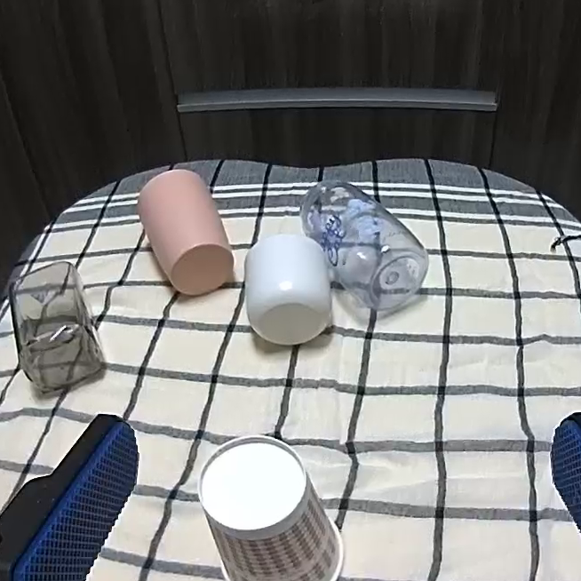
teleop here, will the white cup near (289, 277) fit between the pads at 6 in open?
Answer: yep
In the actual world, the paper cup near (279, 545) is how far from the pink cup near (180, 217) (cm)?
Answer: It's about 31.1 cm.
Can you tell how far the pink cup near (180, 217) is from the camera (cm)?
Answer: It's 46.0 cm away.
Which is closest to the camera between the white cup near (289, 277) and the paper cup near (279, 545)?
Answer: The paper cup is nearer.
